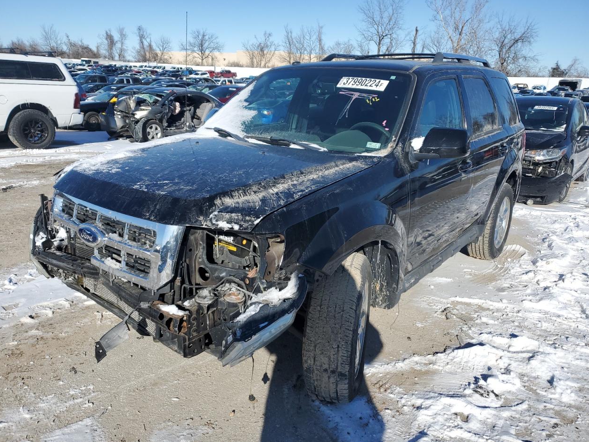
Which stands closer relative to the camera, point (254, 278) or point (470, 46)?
point (254, 278)

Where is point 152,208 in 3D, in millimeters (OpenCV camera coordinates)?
(-707, -60, 2364)

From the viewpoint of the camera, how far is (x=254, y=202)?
2.37 m

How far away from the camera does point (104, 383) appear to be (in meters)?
2.98

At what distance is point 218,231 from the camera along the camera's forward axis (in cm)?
237

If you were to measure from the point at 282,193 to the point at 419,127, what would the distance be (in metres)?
1.42

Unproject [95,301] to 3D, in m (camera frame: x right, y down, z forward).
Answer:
(-1.19, 0.48, 2.83)

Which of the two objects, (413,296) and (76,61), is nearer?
(413,296)

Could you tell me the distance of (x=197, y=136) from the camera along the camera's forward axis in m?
3.86

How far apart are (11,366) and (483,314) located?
3642mm

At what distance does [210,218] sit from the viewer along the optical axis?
2.28 metres

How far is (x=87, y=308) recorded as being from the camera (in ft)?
12.6

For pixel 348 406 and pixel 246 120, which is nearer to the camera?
pixel 348 406

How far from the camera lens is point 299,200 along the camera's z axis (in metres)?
2.48

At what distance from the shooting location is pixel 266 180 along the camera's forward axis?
8.57 ft

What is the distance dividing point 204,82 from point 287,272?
28556 millimetres

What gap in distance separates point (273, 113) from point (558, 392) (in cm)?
288

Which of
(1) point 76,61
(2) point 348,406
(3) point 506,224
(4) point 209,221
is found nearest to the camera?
(4) point 209,221

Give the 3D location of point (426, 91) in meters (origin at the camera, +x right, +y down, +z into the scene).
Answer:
(0.97, -0.95, 3.49)

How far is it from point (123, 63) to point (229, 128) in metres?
64.6

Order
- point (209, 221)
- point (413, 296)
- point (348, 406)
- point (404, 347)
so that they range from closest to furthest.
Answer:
point (209, 221) < point (348, 406) < point (404, 347) < point (413, 296)

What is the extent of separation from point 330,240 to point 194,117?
1090 centimetres

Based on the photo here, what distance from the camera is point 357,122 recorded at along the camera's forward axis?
3.46m
